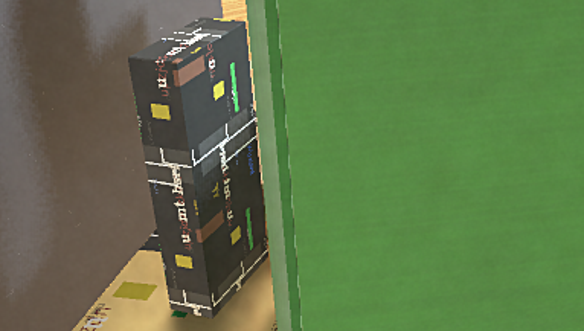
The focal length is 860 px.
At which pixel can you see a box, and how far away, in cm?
(202,160), 57.3 cm

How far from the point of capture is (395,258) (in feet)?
0.938

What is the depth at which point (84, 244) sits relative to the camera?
89.8cm

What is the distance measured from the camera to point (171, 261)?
60.6 cm

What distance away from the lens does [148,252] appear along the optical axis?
70.4 cm

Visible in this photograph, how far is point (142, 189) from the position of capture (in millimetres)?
1020

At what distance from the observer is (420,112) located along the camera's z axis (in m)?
0.264

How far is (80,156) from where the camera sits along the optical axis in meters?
0.882
